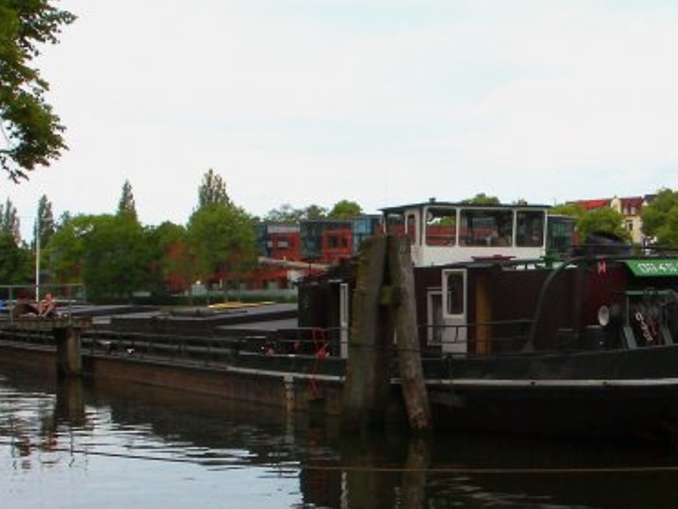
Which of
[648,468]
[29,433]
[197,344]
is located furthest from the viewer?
[197,344]

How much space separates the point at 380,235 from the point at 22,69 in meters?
7.12

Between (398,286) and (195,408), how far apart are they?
11.0 m

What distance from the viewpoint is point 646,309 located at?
872 inches

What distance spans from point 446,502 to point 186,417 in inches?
610

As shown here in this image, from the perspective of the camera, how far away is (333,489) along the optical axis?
792 inches

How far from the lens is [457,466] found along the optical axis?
21867 millimetres

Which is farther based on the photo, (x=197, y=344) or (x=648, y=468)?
(x=197, y=344)

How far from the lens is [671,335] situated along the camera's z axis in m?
21.4

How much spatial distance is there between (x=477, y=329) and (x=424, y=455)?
393cm

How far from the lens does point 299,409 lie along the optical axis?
30255mm

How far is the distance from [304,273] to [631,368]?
1549cm

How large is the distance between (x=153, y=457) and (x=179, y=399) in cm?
1290

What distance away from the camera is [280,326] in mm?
40420

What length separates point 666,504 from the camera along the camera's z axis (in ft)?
56.7

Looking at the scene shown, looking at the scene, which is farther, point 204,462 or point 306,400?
point 306,400

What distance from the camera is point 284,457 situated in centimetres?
2440

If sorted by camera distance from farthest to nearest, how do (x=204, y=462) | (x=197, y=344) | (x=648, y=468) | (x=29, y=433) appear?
1. (x=197, y=344)
2. (x=29, y=433)
3. (x=204, y=462)
4. (x=648, y=468)

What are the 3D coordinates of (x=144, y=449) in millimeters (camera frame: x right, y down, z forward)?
(-3510, 3601, 26650)

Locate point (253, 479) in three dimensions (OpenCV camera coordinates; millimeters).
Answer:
(-1258, 3418, 21755)

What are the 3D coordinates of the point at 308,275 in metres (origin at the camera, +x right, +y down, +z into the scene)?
(-0.70, 0.51, 34.19)

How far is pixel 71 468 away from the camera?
24.0 metres

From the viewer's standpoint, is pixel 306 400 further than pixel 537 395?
Yes
